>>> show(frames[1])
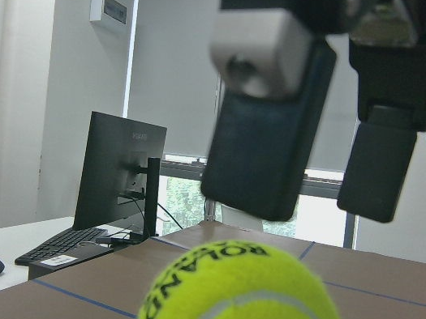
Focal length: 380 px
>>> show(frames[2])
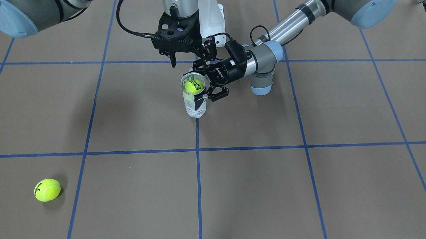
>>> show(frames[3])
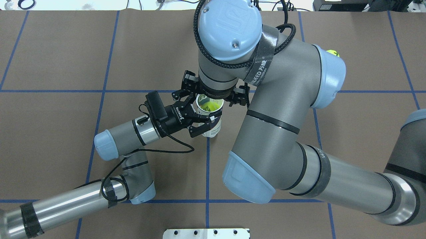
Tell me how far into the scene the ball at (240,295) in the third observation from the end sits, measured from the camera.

9.5 centimeters

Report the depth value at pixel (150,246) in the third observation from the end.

100.8 centimeters

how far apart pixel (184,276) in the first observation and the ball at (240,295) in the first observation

1.6 centimeters

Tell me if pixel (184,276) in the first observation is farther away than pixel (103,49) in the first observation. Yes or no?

no

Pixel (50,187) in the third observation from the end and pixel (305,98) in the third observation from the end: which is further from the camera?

pixel (50,187) in the third observation from the end

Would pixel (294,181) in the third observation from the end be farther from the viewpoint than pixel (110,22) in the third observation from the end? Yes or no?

no

